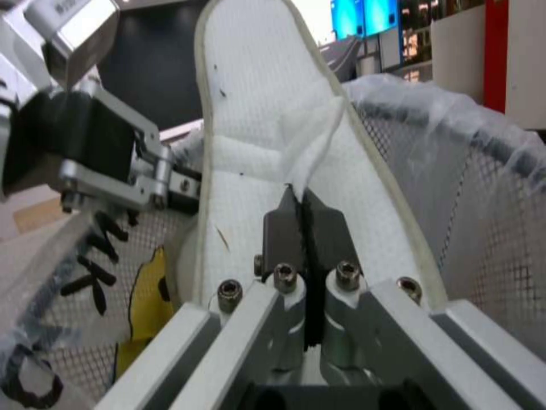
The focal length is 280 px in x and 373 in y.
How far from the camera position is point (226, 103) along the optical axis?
196 mm

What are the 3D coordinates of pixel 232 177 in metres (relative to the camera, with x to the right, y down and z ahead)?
(-0.026, -0.012, 0.170)

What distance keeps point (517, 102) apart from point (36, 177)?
153.6 cm

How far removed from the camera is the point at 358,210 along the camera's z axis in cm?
15.3

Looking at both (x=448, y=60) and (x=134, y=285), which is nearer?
(x=134, y=285)

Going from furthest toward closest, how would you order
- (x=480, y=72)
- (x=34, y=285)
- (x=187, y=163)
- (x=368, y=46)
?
(x=368, y=46), (x=480, y=72), (x=187, y=163), (x=34, y=285)

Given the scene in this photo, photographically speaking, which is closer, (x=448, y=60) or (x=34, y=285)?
(x=34, y=285)

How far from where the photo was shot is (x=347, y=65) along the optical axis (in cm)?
557.8

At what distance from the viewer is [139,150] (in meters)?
0.16

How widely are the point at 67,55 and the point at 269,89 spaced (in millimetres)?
120

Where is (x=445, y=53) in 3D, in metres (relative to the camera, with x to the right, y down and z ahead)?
(0.937, -0.624, 1.513)

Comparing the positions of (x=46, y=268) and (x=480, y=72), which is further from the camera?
(x=480, y=72)

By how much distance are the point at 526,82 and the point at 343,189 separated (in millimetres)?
1392

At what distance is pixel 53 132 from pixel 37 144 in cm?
1.3

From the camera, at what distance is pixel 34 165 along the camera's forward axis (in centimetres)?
13.9

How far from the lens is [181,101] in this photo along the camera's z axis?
185.12 inches

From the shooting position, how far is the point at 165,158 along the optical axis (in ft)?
0.56

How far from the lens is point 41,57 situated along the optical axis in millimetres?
136

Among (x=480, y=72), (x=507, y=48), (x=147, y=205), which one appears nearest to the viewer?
(x=147, y=205)

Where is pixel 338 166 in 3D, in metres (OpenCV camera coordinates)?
(0.038, -0.018, 0.170)

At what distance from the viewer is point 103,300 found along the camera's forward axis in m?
0.16

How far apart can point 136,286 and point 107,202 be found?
0.05 m
